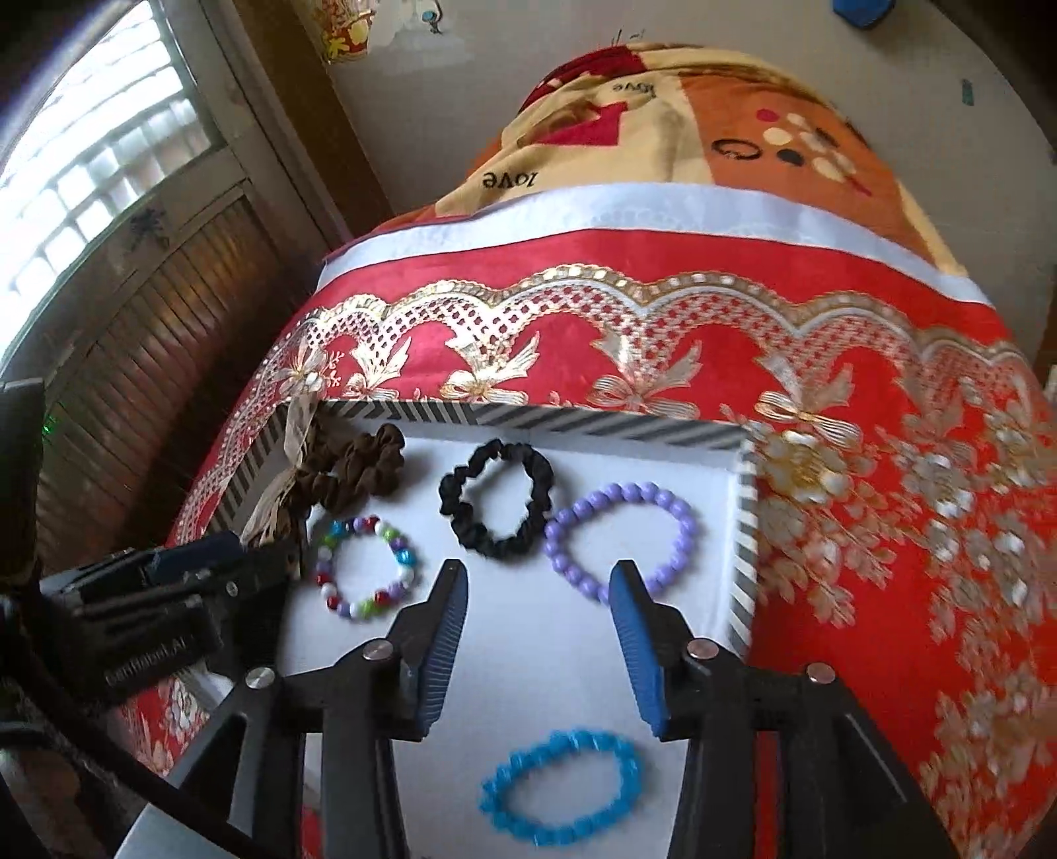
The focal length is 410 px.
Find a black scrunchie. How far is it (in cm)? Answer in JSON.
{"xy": [471, 535], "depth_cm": 20.1}
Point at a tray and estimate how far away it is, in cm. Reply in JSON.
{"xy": [541, 663], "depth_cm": 16.8}
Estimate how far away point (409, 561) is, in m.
0.208
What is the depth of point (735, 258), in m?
0.231
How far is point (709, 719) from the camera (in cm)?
5.7
